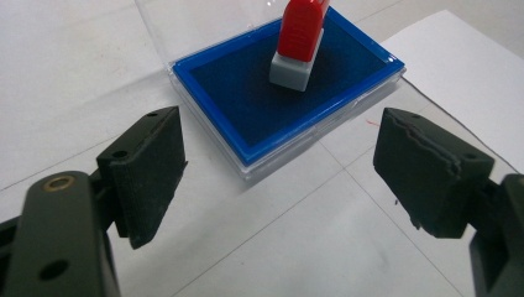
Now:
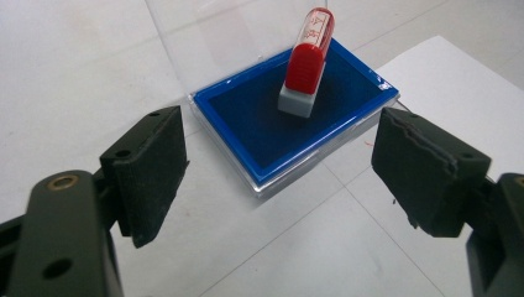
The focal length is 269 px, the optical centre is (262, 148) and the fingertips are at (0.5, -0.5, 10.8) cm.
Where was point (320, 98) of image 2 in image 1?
[317, 70]
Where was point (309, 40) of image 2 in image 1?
out of view
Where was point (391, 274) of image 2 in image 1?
[398, 267]
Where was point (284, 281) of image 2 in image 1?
[275, 276]
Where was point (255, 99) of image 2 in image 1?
[243, 70]
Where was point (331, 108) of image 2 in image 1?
[330, 81]
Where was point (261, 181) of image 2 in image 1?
[249, 161]
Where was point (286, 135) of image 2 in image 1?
[278, 110]
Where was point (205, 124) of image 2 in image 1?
[187, 98]
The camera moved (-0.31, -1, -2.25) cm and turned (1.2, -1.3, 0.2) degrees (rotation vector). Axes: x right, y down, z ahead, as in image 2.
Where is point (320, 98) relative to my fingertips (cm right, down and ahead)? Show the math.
Same point in image 1: (317, 70)
Lens distortion: small
With the camera's turn undone = (317, 70) rotated by (-1.2, 1.3, -0.2) degrees = (323, 76)
Disparity in y = 76 − 98 = -22 px
Pixels from centre = 76 − 148 = -72 px
Depth = (focal length × move down − pixels from centre × move ahead) ÷ disparity = (269 × (-1) − (-72) × (-2.25)) ÷ (-22) = (-269 − 162) ÷ (-22) = -431 ÷ (-22) = 19.6 cm
Right of the camera = (x − centre x) × depth ÷ focal length = (320 − 262) × 19.6 ÷ 269 = 4.2 cm
Down from the camera = (y − centre y) × depth ÷ focal length = (98 − 148) × 19.6 ÷ 269 = -3.6 cm
From the fingertips = (right, down, depth) − fingertips = (4.2, -3.6, 19.6) − (0.5, -0.5, 10.8) = (3.7, -3.1, 8.8) cm
Between the fingers? no
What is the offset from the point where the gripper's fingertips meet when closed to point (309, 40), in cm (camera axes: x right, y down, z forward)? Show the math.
Same point in image 1: out of view, so can't triangulate
Depth ≈ 14.6 cm
Right of the camera = (x − centre x) × depth ÷ focal length = (309 − 262) × 14.6 ÷ 269 = 2.6 cm
Down from the camera = (y − centre y) × depth ÷ focal length = (40 − 148) × 14.6 ÷ 269 = -5.9 cm
From the fingertips = (right, down, depth) − fingertips = (2.6, -5.9, 14.6) − (0.5, -0.5, 10.8) = (2.1, -5.4, 3.8) cm
Between the fingers? no
